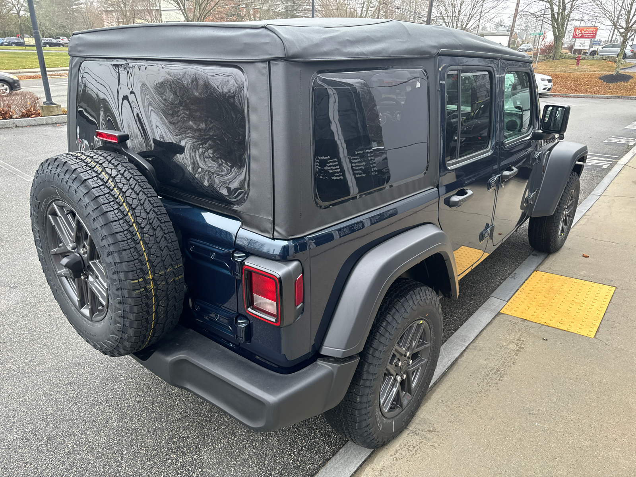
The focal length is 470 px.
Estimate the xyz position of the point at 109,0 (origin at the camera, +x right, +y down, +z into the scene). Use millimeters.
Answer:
(-13597, -15516, 30375)

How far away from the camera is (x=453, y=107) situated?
2.52 metres

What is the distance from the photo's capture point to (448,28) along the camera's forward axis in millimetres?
2494

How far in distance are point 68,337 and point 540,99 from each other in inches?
829

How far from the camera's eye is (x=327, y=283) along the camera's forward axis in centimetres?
189

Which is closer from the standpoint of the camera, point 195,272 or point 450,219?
point 195,272

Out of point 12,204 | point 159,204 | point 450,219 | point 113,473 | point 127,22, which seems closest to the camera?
point 159,204

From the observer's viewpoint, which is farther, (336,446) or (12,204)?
(12,204)

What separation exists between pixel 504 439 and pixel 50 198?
2.51m

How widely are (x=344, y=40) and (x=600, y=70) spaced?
116ft

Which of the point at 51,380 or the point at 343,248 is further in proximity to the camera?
the point at 51,380

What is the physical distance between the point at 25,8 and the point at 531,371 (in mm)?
64897

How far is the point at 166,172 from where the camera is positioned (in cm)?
213

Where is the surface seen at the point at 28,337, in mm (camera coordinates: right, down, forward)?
(-2064, 703, 3314)

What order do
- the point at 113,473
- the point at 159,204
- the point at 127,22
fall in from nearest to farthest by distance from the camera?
the point at 159,204 < the point at 113,473 < the point at 127,22

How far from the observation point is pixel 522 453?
7.80ft

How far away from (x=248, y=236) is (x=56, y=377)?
6.57 ft

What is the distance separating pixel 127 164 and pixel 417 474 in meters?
1.95

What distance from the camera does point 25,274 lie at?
4.17 metres

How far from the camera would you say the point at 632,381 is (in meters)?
2.94

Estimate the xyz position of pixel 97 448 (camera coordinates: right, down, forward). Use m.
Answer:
(-1.14, 1.09, 2.41)

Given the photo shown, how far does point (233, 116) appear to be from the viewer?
1.77 m

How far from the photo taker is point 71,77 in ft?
8.49
